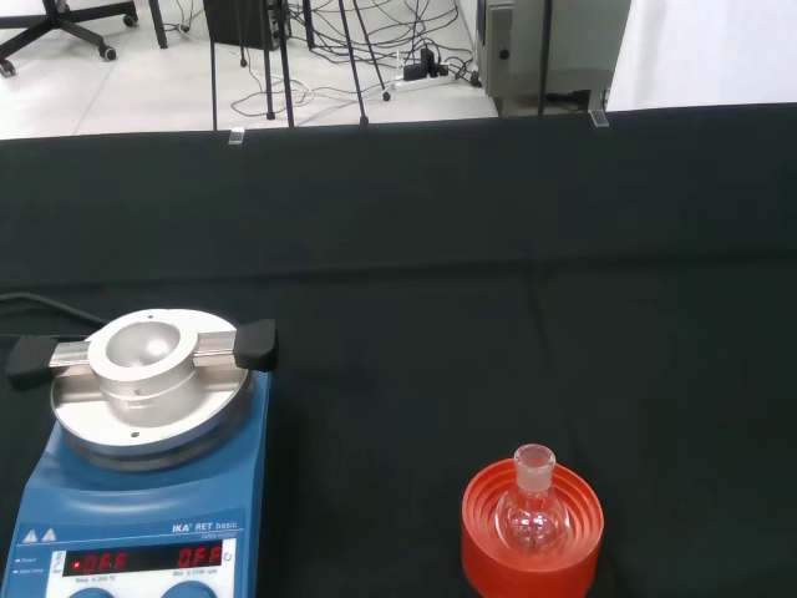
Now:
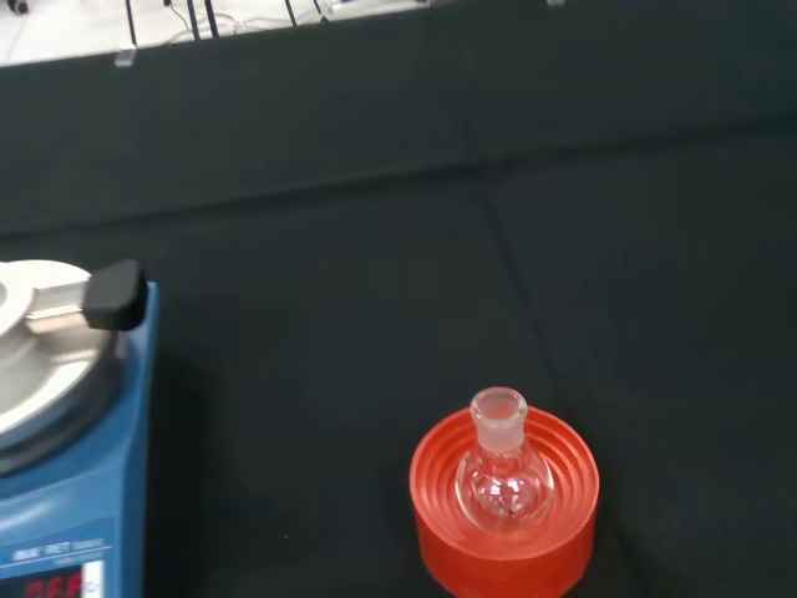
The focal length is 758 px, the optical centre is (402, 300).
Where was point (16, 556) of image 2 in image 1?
[174, 529]
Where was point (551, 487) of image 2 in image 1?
[566, 525]
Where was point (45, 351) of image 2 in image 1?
[200, 380]
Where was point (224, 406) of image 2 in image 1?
[315, 437]
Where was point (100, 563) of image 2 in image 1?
[234, 540]
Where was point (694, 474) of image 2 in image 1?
[677, 530]
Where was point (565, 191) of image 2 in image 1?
[597, 293]
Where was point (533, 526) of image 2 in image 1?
[551, 552]
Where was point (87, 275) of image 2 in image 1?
[232, 327]
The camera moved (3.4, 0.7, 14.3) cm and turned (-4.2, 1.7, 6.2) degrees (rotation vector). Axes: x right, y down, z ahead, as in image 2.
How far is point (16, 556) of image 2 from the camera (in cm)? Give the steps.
Match in image 1: (174, 529)
Lens distortion: small
Without the rotation = (174, 529) rotated by (4.2, -1.7, -6.2) degrees = (177, 495)
Disparity in x = 177 - 16 = 161 px
Pixels from centre = 177 - 402 = -225 px
Depth = (focal length × move right - pixels from centre × move ahead) / disparity = (758 × 3.4 - (-225) × 14.3) / 161 = (2577.2 - (-3217.5)) / 161 = 5794.7 / 161 = 36.0 cm
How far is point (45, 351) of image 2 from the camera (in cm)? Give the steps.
Match in image 1: (200, 380)
Lens distortion: small
Without the rotation = (200, 380) rotated by (4.2, -1.7, -6.2) degrees = (184, 347)
Disparity in x = 184 - 45 = 139 px
Pixels from centre = 184 - 402 = -218 px
Depth = (focal length × move right - pixels from centre × move ahead) / disparity = (758 × 3.4 - (-218) × 14.3) / 139 = (2577.2 - (-3117.4)) / 139 = 5694.6 / 139 = 41.0 cm
